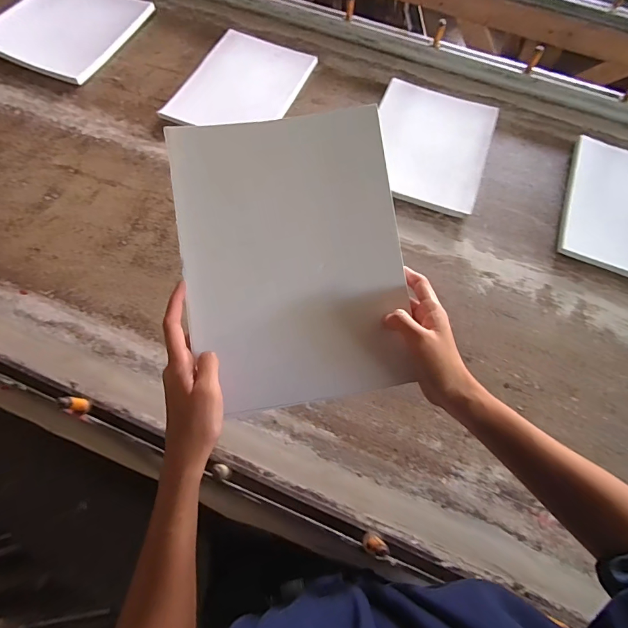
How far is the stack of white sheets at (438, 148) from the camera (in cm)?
69.5
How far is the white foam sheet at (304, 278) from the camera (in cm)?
35.9
